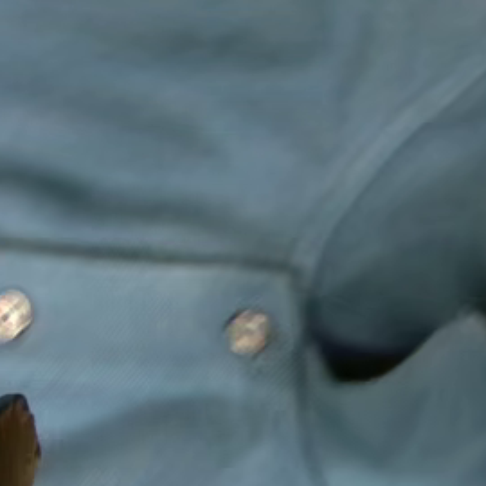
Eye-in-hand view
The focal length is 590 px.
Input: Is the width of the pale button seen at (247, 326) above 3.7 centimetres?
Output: Nope
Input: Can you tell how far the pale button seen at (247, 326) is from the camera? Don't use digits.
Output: Twenty centimetres
